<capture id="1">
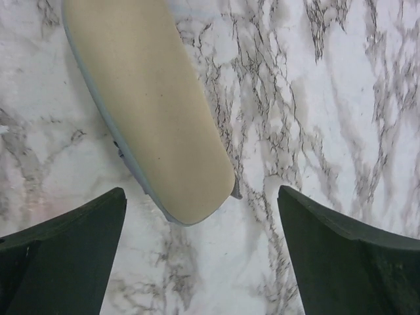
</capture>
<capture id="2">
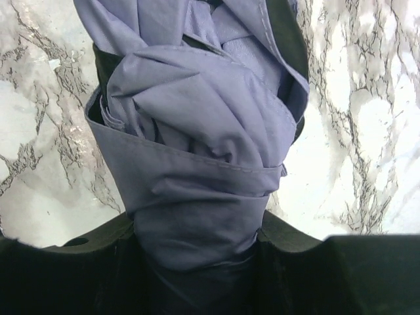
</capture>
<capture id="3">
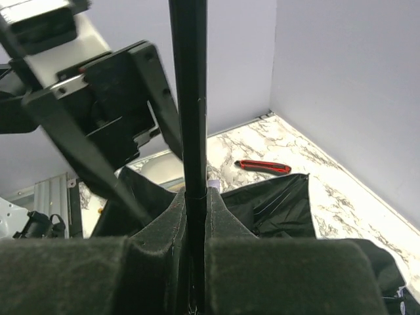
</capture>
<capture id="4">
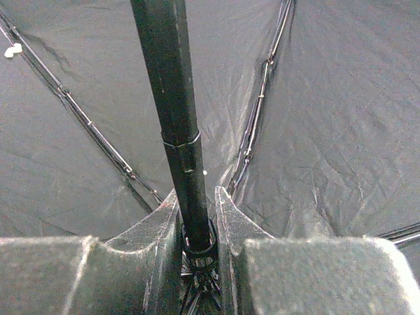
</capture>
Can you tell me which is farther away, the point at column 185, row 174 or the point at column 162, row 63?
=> the point at column 185, row 174
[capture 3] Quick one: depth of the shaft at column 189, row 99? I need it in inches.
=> 3.0 inches
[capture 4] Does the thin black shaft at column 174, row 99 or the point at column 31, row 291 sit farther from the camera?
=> the thin black shaft at column 174, row 99
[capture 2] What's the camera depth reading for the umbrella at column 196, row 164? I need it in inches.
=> 2.9 inches
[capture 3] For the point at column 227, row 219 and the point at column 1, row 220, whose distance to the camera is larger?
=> the point at column 1, row 220
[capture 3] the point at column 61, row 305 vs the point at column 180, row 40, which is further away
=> the point at column 180, row 40
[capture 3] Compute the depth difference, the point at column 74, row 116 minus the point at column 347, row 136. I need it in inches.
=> -19.5 inches
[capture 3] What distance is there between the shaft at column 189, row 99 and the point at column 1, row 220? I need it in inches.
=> 21.4 inches
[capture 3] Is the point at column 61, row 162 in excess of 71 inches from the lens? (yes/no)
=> no
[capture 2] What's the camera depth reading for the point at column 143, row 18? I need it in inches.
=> 2.9 inches
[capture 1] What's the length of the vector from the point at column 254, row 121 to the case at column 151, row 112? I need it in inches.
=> 5.4 inches
